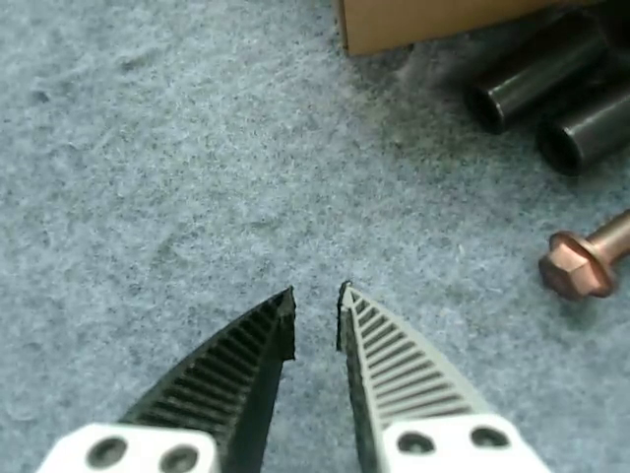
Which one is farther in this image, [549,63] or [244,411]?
[549,63]

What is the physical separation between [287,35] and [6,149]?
0.354ft

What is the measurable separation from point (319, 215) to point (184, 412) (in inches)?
2.88

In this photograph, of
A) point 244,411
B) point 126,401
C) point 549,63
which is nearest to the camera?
point 244,411

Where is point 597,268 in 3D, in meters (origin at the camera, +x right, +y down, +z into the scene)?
(0.072, 0.008, 0.113)

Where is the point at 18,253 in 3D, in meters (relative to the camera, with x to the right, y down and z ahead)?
(-0.103, 0.006, 0.155)

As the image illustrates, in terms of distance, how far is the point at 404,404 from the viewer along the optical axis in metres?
0.084

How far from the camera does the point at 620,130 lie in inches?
4.57

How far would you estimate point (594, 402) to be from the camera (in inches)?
4.89

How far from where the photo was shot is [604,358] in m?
0.125

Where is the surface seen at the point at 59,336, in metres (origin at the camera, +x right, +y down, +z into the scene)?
(-0.086, 0.033, 0.150)

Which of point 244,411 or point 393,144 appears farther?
point 393,144

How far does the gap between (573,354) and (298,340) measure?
0.259ft

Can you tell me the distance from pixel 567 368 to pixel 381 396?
0.233ft

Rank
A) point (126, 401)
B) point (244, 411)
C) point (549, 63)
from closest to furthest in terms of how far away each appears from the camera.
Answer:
point (244, 411)
point (549, 63)
point (126, 401)

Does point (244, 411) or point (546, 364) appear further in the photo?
point (546, 364)

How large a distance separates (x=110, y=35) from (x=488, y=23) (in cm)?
12.6

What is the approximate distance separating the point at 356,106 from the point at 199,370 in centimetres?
9.1

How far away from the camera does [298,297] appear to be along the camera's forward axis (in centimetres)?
13.9

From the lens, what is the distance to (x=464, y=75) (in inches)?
5.39

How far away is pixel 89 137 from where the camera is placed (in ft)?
0.506

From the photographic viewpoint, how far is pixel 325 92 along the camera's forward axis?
14.3 centimetres

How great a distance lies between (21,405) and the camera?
15.0 cm
